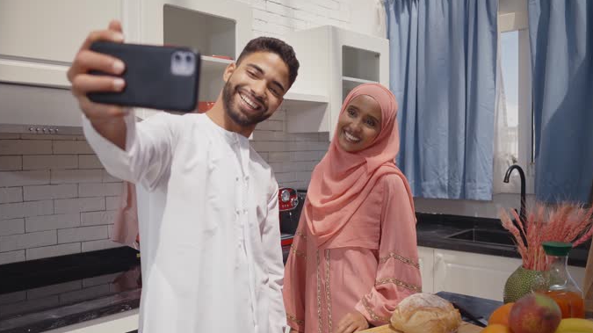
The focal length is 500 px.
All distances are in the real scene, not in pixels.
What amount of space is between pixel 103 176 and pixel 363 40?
1.78 m

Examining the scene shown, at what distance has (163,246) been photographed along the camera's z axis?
109 centimetres

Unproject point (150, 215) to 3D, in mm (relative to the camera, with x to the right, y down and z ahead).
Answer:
(-324, 109, 1110)

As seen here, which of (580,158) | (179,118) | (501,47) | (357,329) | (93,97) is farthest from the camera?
(501,47)

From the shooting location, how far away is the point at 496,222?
3148 mm

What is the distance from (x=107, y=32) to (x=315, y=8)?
3.07m

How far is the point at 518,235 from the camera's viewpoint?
4.19 feet

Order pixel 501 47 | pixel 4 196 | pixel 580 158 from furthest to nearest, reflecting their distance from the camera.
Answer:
pixel 501 47
pixel 580 158
pixel 4 196

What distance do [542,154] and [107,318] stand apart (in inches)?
93.5

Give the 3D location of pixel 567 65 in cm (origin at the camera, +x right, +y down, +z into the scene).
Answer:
(145, -54, 275)

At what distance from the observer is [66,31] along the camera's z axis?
181 centimetres

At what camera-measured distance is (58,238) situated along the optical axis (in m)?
2.21

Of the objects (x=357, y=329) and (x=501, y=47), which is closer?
(x=357, y=329)

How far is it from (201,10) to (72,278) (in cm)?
130

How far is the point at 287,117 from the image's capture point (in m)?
3.26

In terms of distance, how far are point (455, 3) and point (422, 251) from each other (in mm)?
1561

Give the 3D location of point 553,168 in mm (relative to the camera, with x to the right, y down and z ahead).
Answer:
(1398, 10, 2785)

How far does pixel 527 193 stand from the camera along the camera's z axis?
10.2 ft

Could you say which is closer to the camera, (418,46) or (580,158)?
(580,158)

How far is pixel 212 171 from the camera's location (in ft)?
3.83

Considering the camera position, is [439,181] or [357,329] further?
[439,181]

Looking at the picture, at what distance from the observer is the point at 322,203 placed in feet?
5.85

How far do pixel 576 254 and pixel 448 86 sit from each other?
4.22ft
